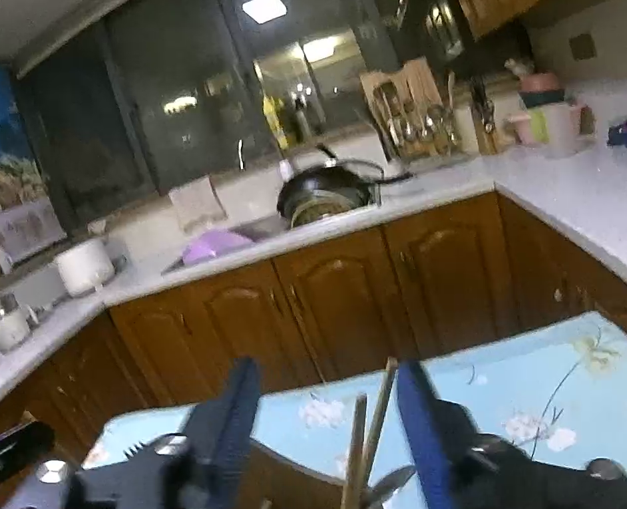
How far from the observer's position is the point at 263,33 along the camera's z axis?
1707 millimetres

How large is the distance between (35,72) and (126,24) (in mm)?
703

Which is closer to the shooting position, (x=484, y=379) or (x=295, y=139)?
(x=484, y=379)

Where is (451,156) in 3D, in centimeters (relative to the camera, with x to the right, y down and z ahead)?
(51.7, -36.9, 145.4)

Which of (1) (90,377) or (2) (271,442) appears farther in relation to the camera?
(1) (90,377)

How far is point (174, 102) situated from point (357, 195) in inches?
45.56

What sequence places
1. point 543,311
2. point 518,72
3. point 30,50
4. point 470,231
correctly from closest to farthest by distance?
point 543,311 → point 470,231 → point 518,72 → point 30,50

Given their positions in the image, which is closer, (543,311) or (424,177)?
(543,311)

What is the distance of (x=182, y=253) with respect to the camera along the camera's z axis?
154.4cm

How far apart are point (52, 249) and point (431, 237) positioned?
6.400 ft

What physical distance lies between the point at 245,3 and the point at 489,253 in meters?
1.550

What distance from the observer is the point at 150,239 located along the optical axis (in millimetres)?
1916

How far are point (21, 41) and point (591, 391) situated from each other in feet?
9.005

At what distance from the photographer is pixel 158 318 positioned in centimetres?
139.4

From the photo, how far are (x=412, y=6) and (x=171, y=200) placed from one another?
141.8 cm

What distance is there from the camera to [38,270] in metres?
1.636

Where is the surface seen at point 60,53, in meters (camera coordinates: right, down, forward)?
(-1.464, -1.163, 1.829)

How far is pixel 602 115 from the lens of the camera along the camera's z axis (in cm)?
113.5

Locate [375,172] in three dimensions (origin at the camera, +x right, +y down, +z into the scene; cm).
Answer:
(21.6, -28.6, 140.5)

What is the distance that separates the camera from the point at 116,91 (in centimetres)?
186.8

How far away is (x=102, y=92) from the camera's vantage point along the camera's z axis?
6.186ft

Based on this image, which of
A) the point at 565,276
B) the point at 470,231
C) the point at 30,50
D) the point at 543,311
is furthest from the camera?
the point at 30,50

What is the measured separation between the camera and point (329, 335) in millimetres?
1321
